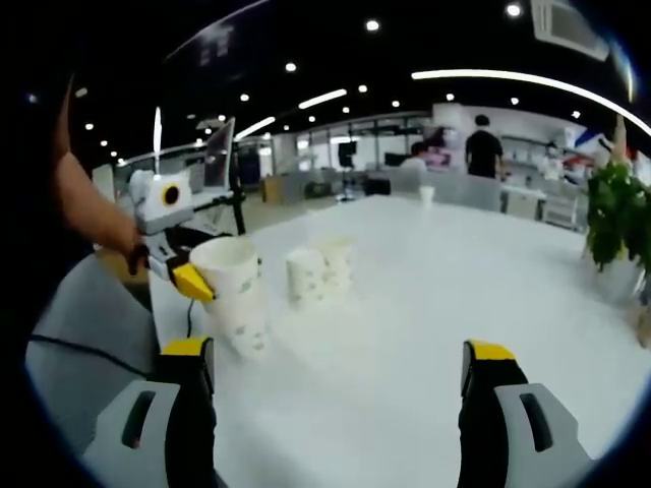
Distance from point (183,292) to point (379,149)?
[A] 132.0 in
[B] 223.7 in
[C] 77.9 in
B
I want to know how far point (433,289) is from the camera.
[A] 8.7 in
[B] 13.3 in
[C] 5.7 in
B
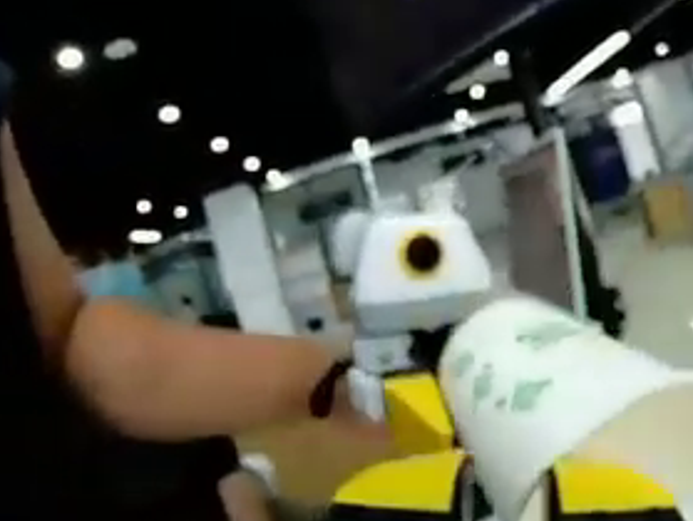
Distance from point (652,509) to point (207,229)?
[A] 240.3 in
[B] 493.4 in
A
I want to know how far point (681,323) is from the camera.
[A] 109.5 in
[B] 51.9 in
A
